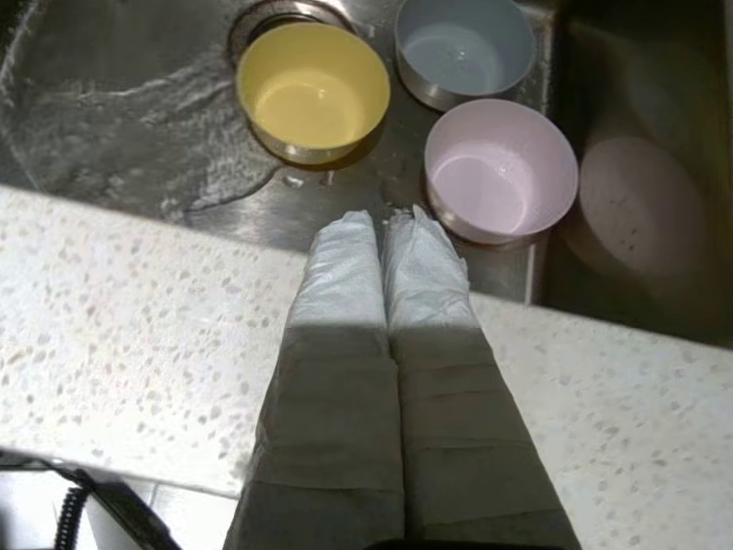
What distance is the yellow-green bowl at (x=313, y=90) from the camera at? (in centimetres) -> Roughly 49.3 cm from the viewpoint.
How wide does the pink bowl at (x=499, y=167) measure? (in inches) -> About 4.1 in across.
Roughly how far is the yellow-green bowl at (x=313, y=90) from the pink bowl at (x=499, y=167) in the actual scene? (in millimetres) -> approx 153 mm
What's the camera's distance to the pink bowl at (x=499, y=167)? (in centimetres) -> The pink bowl at (x=499, y=167) sits about 46.7 cm away.
